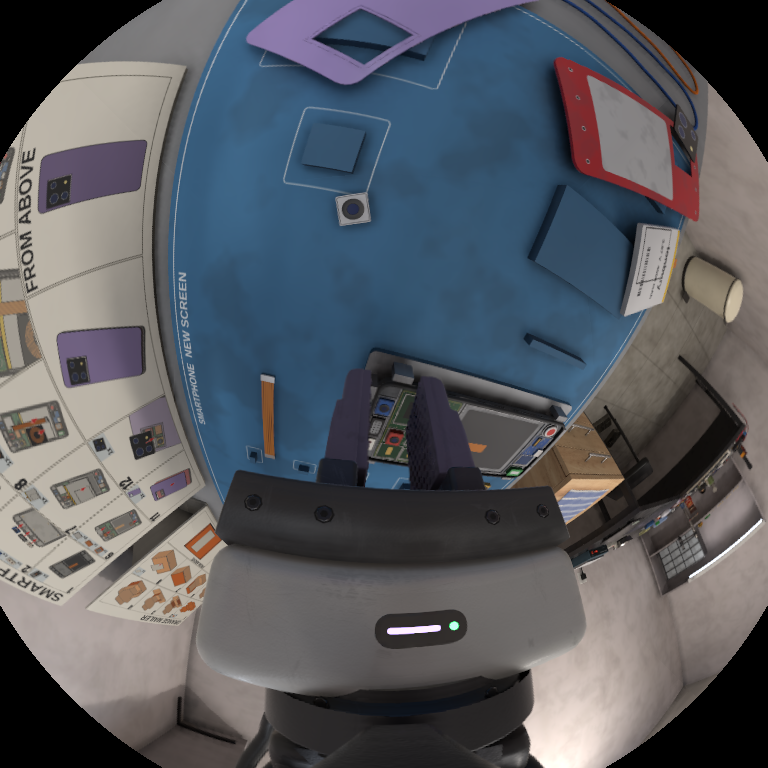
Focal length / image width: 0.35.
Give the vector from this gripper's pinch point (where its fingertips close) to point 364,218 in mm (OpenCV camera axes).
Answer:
(-12, -89, -20)

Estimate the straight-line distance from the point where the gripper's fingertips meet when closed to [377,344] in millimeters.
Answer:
44

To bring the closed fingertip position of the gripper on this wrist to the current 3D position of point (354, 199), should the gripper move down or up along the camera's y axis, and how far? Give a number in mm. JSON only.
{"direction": "up", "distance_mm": 96}

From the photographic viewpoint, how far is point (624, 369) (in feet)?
3.70

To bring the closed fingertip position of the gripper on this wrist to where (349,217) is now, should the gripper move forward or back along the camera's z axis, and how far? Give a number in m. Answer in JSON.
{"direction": "back", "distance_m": 0.022}

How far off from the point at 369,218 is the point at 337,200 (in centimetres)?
1.8

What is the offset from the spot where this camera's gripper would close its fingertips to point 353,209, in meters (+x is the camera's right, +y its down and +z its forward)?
(-0.017, -0.092, -0.024)

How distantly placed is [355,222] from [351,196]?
0.01m

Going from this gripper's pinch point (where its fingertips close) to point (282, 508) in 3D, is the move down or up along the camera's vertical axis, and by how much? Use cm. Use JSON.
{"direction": "down", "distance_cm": 2.0}

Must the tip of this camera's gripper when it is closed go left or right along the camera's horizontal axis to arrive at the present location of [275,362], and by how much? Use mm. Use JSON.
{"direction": "left", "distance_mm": 75}

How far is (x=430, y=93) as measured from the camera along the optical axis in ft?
0.23

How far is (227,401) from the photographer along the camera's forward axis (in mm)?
187

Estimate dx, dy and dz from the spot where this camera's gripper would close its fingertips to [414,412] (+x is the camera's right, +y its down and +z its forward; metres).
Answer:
(0.011, 0.004, -0.006)

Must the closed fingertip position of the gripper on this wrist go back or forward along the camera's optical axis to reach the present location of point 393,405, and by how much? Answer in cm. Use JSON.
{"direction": "forward", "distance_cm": 3.4}

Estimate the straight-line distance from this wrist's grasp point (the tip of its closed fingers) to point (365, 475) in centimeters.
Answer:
5.3

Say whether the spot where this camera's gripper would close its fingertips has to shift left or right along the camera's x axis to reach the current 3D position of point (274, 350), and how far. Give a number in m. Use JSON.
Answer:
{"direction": "left", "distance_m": 0.073}

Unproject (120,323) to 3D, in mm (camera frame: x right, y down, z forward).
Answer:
(-179, -41, 115)

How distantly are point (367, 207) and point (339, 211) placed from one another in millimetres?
13

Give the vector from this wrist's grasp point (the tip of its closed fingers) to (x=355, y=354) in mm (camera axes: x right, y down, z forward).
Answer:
(-21, -28, 33)

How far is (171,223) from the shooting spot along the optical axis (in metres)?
0.10
